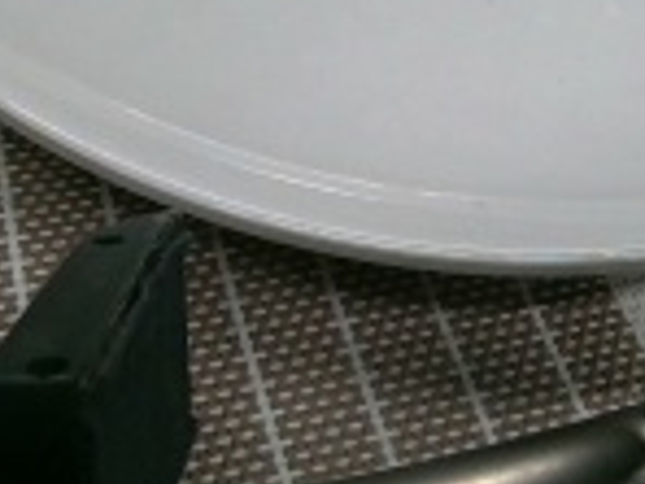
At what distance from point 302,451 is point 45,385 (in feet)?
0.168

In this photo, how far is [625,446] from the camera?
0.359 ft

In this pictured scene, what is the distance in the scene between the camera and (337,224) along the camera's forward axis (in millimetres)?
107

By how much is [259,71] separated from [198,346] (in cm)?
4.3

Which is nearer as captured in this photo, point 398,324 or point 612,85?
point 398,324

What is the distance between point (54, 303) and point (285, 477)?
0.043 meters

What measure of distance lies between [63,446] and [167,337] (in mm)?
21

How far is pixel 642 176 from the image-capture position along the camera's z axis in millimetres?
131

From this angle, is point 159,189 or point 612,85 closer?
point 159,189

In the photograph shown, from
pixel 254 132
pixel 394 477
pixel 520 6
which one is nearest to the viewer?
pixel 394 477

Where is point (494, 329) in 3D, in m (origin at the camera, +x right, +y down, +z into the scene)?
(0.023, 0.011, 0.124)

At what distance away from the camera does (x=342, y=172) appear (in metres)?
0.129

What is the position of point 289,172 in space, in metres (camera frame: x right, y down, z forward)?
(-0.004, -0.008, 0.112)

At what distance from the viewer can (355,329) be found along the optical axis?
0.399 ft

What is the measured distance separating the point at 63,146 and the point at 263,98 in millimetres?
35

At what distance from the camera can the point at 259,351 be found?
11.8 centimetres

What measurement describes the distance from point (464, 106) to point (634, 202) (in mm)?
31

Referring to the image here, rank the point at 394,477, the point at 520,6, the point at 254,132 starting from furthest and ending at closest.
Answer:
the point at 520,6 > the point at 254,132 > the point at 394,477

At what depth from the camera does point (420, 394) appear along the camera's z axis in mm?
117

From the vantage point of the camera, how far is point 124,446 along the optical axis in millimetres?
73

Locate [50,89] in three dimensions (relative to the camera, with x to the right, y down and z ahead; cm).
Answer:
(-3.3, -1.8, 11.3)

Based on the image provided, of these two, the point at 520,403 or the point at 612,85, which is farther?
the point at 612,85

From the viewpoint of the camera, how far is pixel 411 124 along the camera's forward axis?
0.136 meters
